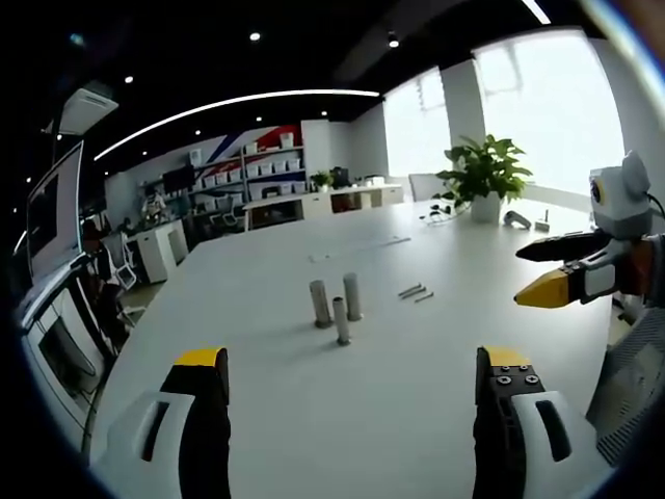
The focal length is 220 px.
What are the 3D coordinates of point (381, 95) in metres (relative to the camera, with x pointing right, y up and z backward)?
(0.749, 3.428, -3.809)

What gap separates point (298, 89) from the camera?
338.4 cm

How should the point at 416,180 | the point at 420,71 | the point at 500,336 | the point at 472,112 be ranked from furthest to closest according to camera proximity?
the point at 420,71
the point at 472,112
the point at 416,180
the point at 500,336

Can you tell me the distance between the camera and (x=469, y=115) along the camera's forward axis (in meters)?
2.10

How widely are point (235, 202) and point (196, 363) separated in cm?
531.7

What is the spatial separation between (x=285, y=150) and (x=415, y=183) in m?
4.16

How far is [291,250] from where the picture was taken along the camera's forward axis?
2.121 feet

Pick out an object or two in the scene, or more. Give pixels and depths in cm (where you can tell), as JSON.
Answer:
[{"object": "bright window", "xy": [540, 115]}, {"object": "curved light strip", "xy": [240, 99], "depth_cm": 281.7}]

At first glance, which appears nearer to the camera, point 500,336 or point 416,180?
point 500,336

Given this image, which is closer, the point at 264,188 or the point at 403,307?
the point at 403,307

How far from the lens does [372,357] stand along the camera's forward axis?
0.769ft

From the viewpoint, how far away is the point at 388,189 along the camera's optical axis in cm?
336.9

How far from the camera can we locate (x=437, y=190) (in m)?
1.75

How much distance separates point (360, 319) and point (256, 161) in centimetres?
540.4

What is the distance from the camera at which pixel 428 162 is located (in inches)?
130.31

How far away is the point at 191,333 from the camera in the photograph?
28.2cm

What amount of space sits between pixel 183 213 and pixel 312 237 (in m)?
4.19

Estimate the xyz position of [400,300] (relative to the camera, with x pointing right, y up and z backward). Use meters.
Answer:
(0.085, -0.074, -0.339)
